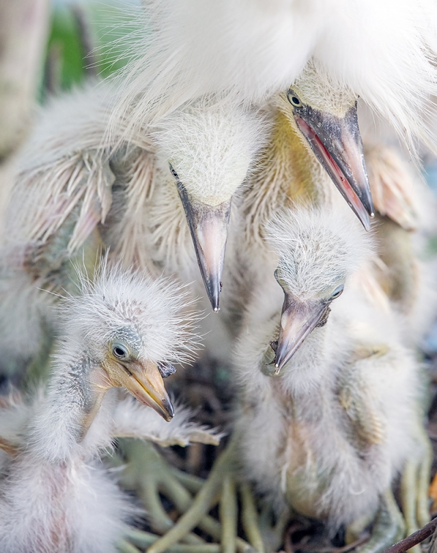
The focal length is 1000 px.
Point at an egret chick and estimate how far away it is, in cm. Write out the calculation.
Position in the image: (330, 387)
Endpoints: (294, 212), (368, 551)
Span in pixels = sqrt((368 - 294)^2 + (551 - 212)^2) = 347 px
Actual span: about 16.0 cm
Depth = focal length * actual span / span in pixels = 1000 * 16.0 / 347 = 46.1 cm
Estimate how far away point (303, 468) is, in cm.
46.3
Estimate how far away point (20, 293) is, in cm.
48.7
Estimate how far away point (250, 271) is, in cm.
48.3
